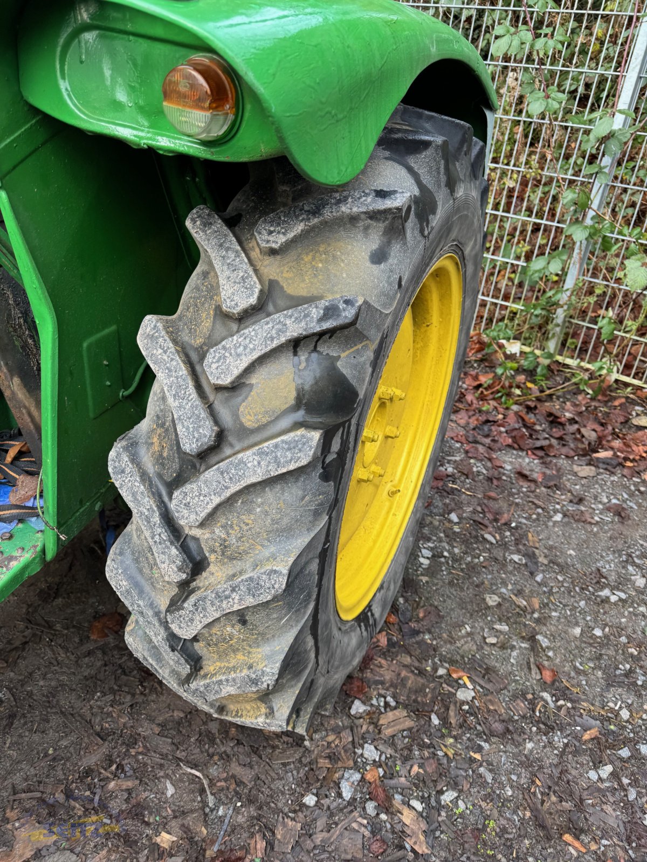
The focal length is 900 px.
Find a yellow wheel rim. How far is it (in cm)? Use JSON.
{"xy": [399, 438], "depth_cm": 185.8}
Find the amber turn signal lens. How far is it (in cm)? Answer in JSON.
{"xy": [200, 97], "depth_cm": 96.0}
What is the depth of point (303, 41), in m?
0.986
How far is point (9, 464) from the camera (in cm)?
145.8
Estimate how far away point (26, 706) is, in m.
1.570
